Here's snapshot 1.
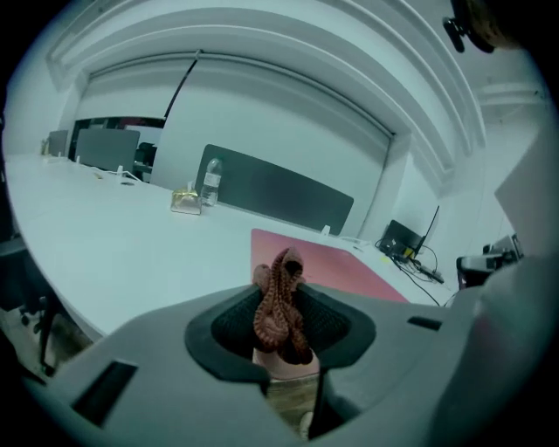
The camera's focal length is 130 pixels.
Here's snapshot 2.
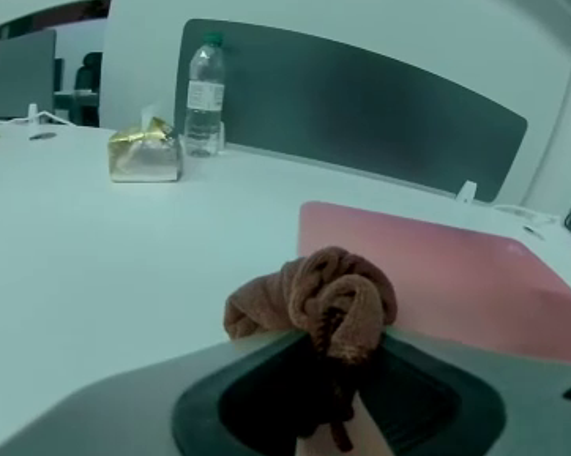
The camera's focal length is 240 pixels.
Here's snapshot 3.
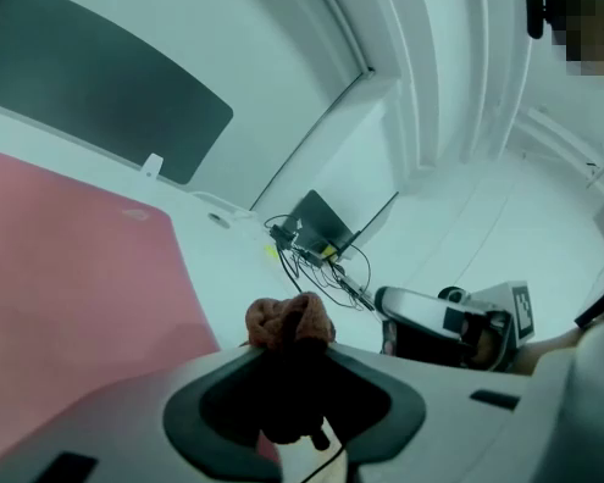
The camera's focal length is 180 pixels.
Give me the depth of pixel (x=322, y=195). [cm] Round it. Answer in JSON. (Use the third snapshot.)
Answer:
{"estimate_cm": 92}
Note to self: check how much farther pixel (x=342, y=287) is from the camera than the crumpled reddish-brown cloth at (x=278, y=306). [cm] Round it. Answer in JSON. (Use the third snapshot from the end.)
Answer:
{"estimate_cm": 17}
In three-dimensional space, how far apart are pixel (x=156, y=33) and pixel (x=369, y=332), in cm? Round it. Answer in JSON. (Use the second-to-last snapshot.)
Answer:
{"estimate_cm": 94}
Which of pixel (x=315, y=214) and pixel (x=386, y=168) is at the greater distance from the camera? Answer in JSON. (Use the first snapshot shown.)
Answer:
{"estimate": "pixel (x=386, y=168)"}
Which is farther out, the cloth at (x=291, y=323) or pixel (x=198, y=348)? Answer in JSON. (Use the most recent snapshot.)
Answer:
{"estimate": "pixel (x=198, y=348)"}
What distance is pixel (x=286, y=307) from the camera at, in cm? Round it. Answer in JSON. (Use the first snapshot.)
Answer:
{"estimate_cm": 9}
